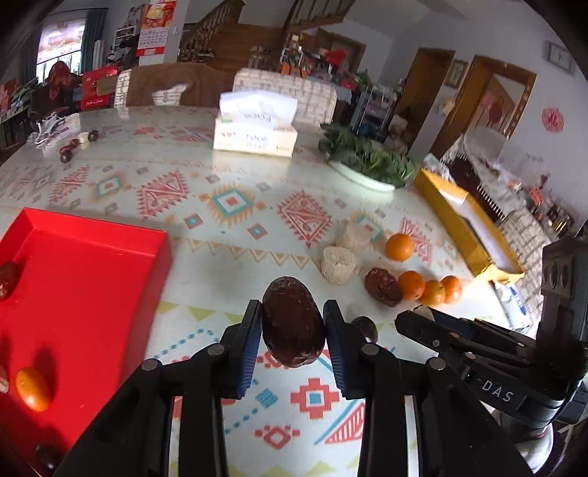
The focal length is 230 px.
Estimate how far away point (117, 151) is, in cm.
28.4
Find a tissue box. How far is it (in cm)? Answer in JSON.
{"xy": [255, 136], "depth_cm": 33.5}
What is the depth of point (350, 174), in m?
0.380
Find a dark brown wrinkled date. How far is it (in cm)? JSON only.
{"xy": [293, 325], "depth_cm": 10.1}
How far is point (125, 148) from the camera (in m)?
0.297
